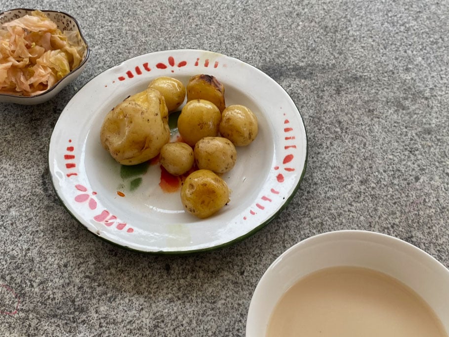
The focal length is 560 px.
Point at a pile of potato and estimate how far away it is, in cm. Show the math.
Pixel: (195, 130)
Endpoints: (115, 106), (236, 159)
Apparent size = sqrt((236 - 115)^2 + (159 - 106)^2) = 132 px
Actual size: about 11.2 cm
Distance from the camera = focal length * actual size / apparent size = 560 * 11.2 / 132 = 47.5 cm
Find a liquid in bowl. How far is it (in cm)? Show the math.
Pixel: (352, 308)
Endpoints: (276, 306), (432, 311)
Apparent size = sqrt((432 - 276)^2 + (311 - 306)^2) = 156 px
Actual size: about 10.0 cm
Distance from the camera = focal length * actual size / apparent size = 560 * 10.0 / 156 = 35.9 cm
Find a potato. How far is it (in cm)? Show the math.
Pixel: (136, 128)
Endpoints: (114, 158), (161, 94)
Apparent size = sqrt((161 - 114)^2 + (158 - 94)^2) = 79 px
Actual size: about 6.6 cm
Distance from the camera = focal length * actual size / apparent size = 560 * 6.6 / 79 = 46.8 cm
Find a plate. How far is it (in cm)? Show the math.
Pixel: (154, 189)
Endpoints: (50, 172), (306, 144)
Apparent size = sqrt((306 - 50)^2 + (172 - 144)^2) = 258 px
Actual size: about 22.1 cm
Distance from the camera = focal length * actual size / apparent size = 560 * 22.1 / 258 = 48.0 cm
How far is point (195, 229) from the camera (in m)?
0.44
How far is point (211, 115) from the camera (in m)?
0.49
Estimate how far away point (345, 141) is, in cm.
52.5
